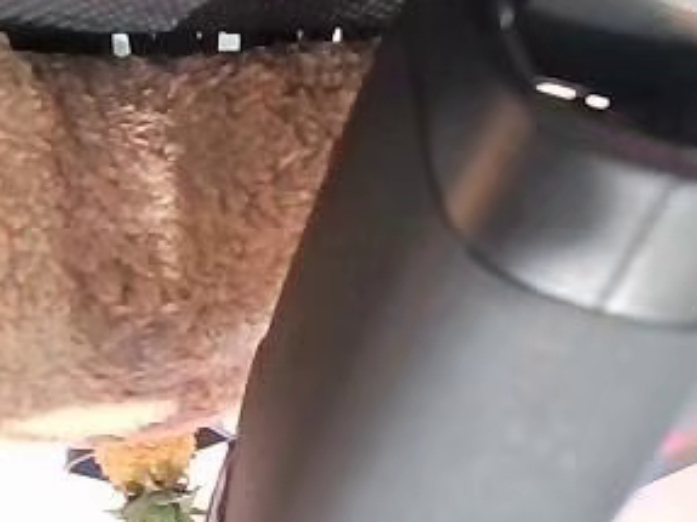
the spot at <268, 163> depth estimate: 9.7 cm.
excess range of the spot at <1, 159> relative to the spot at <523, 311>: 3.6 cm.
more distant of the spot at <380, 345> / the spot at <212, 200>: The spot at <212, 200>.
